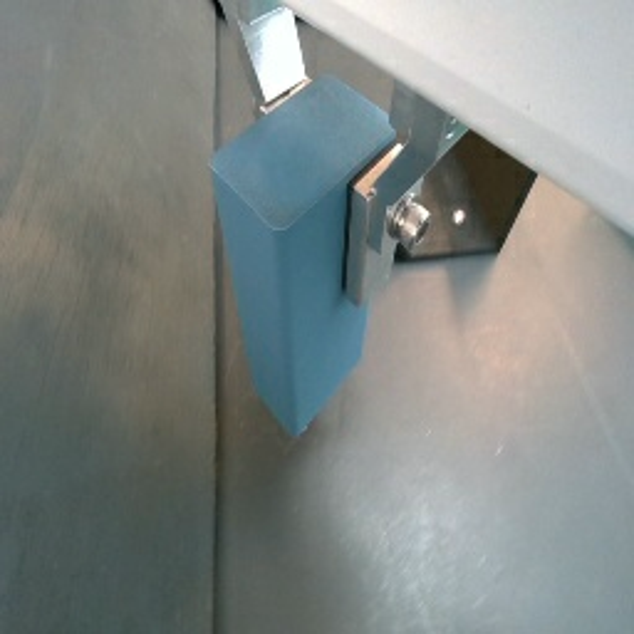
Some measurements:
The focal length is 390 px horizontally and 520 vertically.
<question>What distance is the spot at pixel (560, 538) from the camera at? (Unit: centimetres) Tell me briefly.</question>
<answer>That's 21.6 cm.</answer>
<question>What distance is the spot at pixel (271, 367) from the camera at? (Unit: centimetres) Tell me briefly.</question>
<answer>That's 15.8 cm.</answer>
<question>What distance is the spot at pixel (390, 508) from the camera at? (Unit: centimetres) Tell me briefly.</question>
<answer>That's 21.9 cm.</answer>
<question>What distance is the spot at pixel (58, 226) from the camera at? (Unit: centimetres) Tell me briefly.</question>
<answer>That's 19.6 cm.</answer>
